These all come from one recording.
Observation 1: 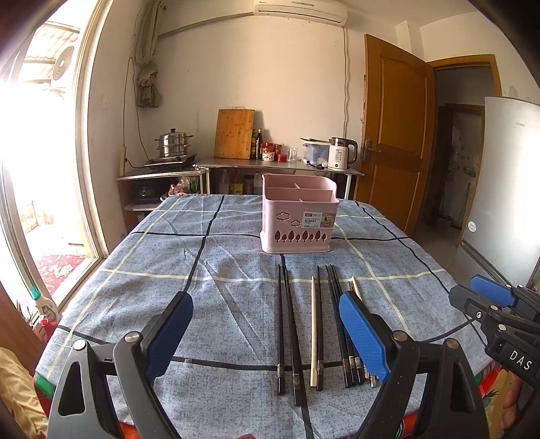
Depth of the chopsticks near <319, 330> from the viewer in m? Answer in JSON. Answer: {"answer_m": 0.249}
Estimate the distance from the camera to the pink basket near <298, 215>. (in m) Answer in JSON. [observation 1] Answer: {"answer_m": 0.390}
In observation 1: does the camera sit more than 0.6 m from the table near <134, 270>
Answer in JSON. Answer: {"answer": false}
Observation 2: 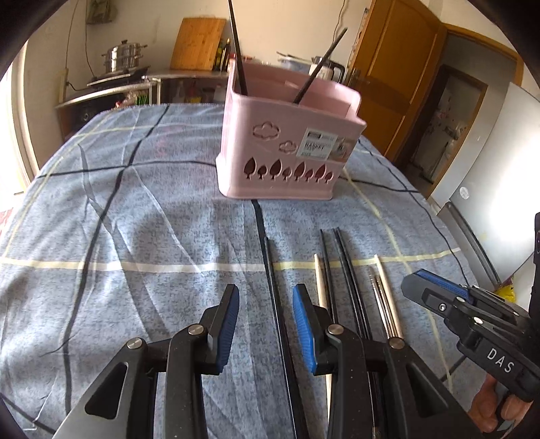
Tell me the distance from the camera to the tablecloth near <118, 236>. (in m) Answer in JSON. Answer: {"answer_m": 0.151}
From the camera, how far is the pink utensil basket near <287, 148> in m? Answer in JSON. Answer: {"answer_m": 0.193}
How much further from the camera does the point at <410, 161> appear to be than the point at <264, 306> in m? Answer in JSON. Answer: {"answer_m": 2.494}
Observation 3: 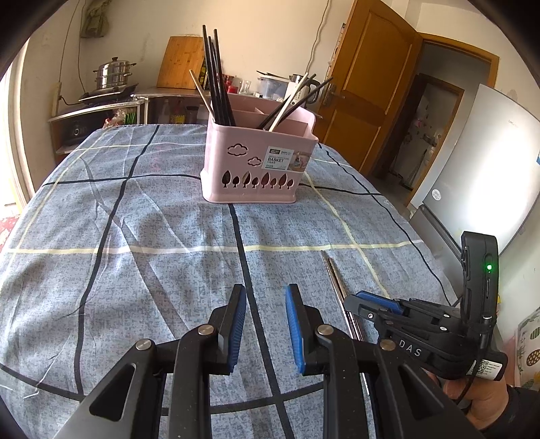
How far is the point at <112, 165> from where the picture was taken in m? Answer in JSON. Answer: {"answer_m": 0.284}
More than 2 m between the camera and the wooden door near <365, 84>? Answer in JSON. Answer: {"answer": false}
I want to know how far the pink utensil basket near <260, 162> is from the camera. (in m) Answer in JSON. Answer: {"answer_m": 0.262}
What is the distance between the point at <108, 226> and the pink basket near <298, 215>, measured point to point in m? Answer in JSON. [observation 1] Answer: {"answer_m": 1.495}
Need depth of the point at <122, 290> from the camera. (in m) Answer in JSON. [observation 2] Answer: {"answer_m": 0.124}
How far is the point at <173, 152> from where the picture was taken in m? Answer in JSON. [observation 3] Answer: {"answer_m": 0.353}
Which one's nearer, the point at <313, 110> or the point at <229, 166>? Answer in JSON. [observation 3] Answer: {"answer": "point at <229, 166>"}
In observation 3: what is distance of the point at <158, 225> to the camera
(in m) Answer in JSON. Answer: {"answer_m": 0.219}
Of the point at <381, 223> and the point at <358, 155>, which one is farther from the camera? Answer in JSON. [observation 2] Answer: {"answer": "point at <358, 155>"}
